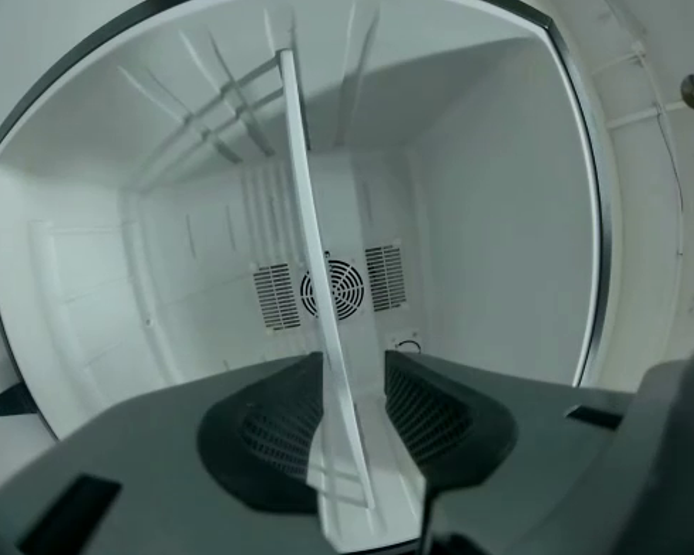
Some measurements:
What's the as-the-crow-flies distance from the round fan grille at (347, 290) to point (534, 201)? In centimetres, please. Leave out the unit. 22.3
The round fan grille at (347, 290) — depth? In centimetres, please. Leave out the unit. 28.1
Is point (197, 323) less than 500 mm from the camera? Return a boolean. true
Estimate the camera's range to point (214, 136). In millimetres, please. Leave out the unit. 146
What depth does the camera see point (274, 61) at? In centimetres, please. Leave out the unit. 8.1
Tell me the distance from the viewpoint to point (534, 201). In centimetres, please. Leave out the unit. 11.0
